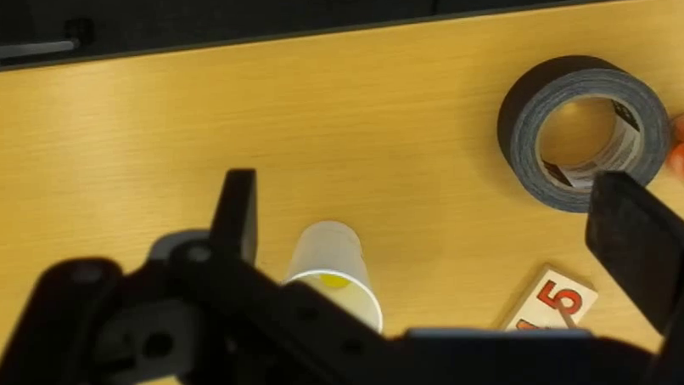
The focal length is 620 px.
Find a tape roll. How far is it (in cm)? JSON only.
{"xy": [571, 78], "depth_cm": 47.3}
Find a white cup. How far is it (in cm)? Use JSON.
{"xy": [326, 261], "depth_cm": 48.3}
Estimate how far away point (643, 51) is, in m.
0.510
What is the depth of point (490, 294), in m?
0.587
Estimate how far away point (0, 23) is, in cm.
161.9
